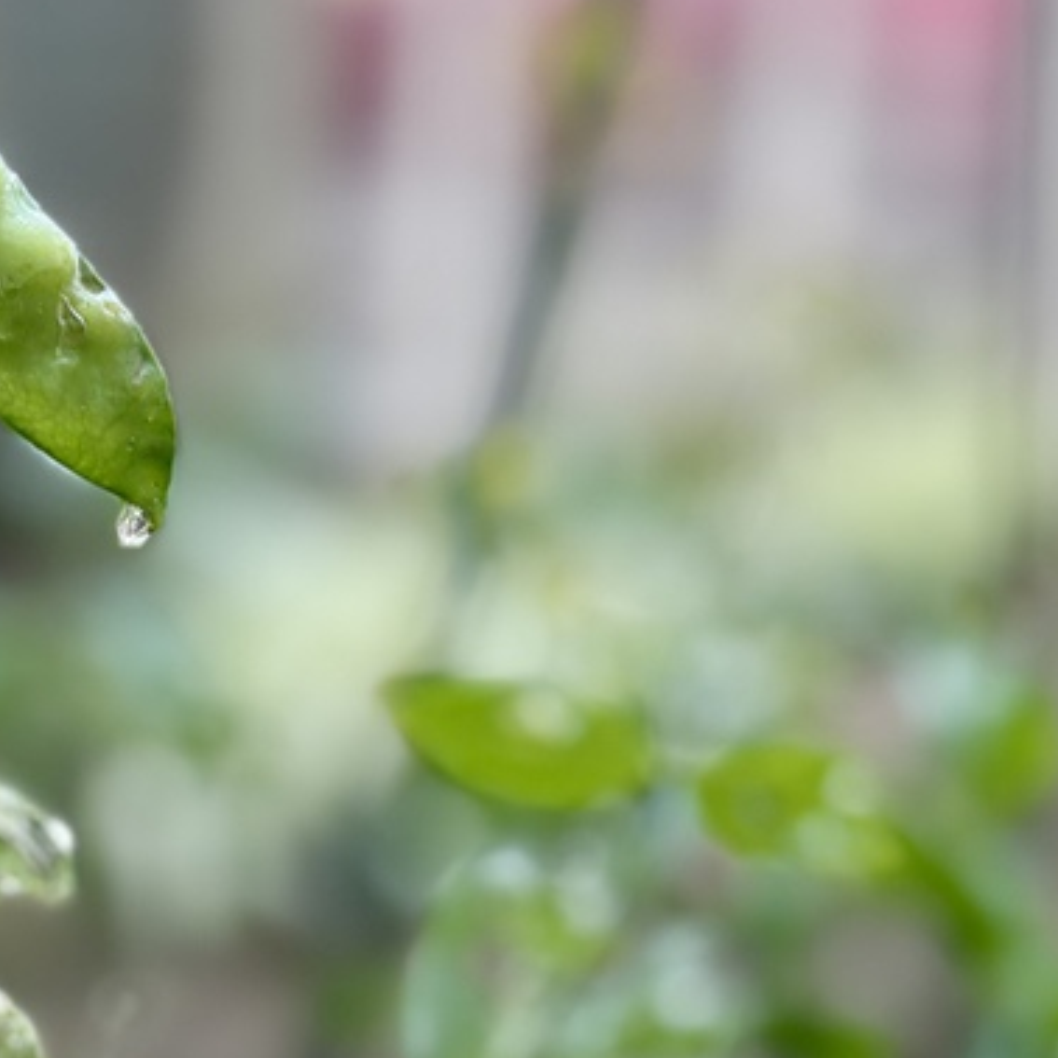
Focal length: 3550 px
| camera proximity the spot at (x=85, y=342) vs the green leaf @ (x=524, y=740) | spot at (x=85, y=342) |
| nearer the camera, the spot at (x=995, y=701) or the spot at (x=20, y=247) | spot at (x=20, y=247) |
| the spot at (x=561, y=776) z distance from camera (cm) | 54.5 |
